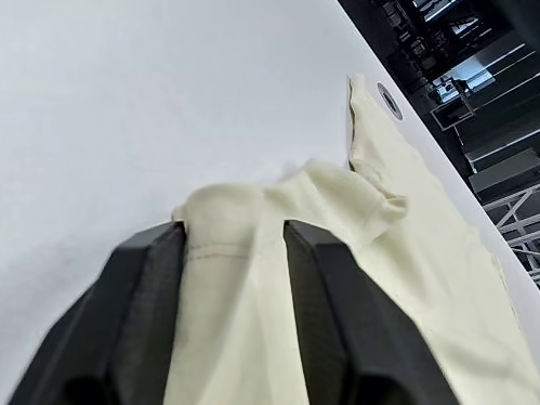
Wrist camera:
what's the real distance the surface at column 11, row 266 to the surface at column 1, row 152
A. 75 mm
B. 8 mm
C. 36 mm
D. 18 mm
C

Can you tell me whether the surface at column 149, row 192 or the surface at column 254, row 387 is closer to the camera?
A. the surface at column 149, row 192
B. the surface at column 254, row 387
B

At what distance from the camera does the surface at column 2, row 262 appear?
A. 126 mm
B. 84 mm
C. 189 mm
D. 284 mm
B

